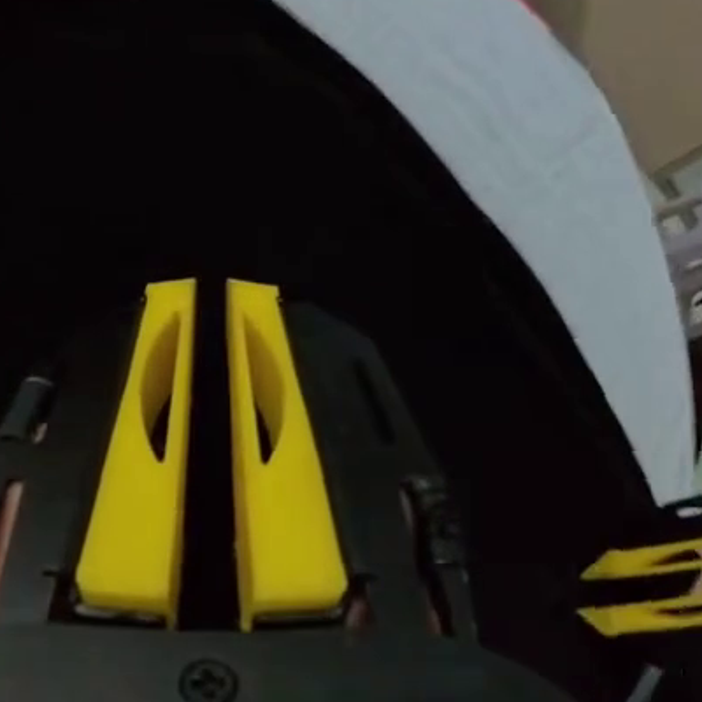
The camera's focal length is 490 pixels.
the spot at column 599, row 309 camera depth (mm)	351
the spot at column 443, row 88 camera range (mm)	324
the spot at column 443, row 88 to the spot at column 627, row 320 dist (mm)	221
camera range to the spot at column 532, row 130 (mm)	364
the spot at column 464, row 114 → the spot at column 532, row 130 length (mm)	75
depth reading for the spot at column 613, row 393 (mm)	341
the spot at column 464, row 114 distance to camera (mm)	326
